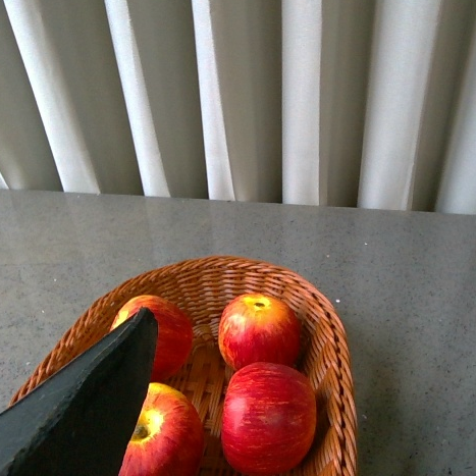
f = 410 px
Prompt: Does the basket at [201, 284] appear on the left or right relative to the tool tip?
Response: Left

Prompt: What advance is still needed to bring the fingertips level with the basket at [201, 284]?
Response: About 0.271 meters

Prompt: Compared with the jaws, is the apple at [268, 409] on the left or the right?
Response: Left

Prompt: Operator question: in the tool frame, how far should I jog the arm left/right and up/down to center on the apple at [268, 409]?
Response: 0.017 meters to the left and 0.153 meters down

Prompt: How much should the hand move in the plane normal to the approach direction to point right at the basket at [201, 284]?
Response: 0.093 meters to the left and 0.189 meters down

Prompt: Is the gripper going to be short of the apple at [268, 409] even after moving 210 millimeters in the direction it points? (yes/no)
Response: No

